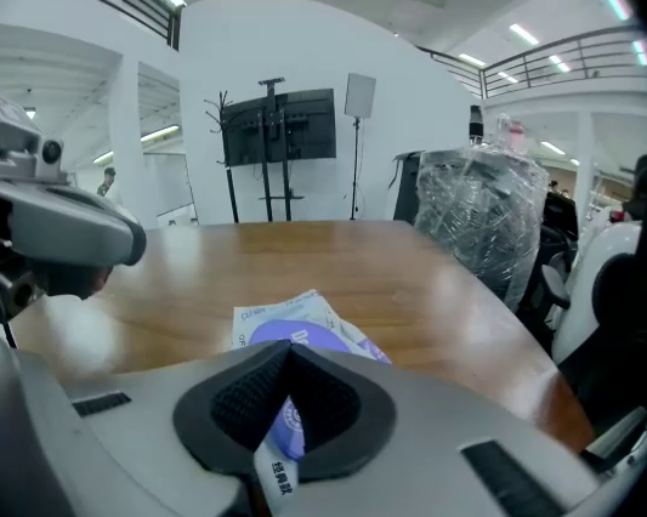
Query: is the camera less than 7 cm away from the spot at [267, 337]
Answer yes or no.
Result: No.
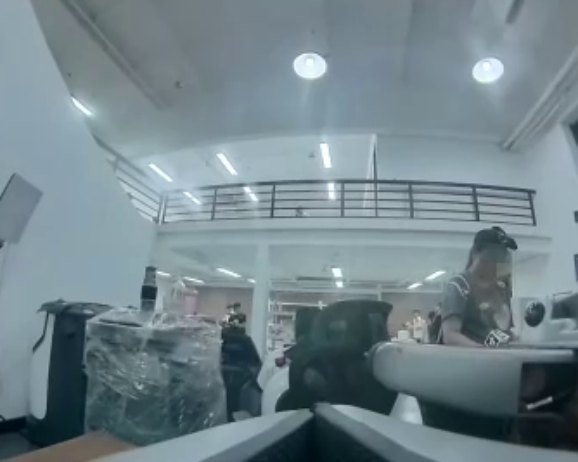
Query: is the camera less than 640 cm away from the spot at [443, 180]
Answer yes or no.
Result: Yes.
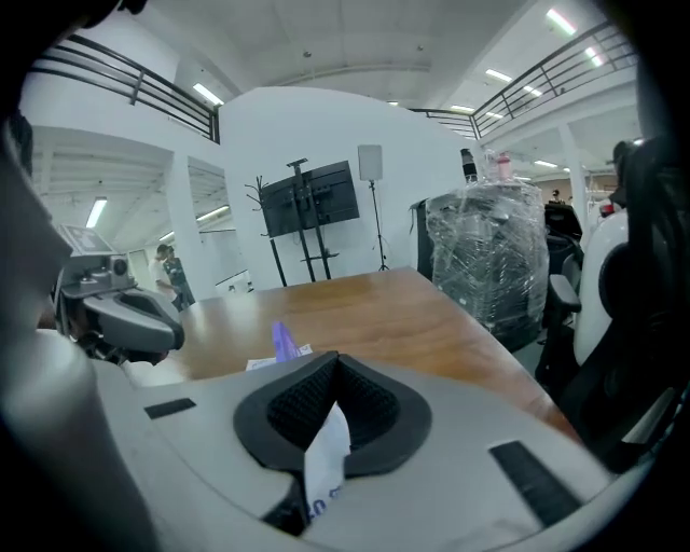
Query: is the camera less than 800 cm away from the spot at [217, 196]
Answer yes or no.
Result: Yes.
